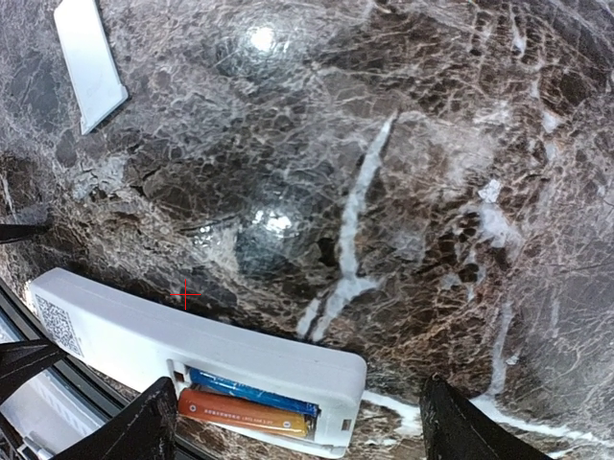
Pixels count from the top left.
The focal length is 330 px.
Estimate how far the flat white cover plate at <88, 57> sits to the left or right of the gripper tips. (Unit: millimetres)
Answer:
78 to the left
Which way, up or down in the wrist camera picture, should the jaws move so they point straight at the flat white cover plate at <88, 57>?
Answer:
up
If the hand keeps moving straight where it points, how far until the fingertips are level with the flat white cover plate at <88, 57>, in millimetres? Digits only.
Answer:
50
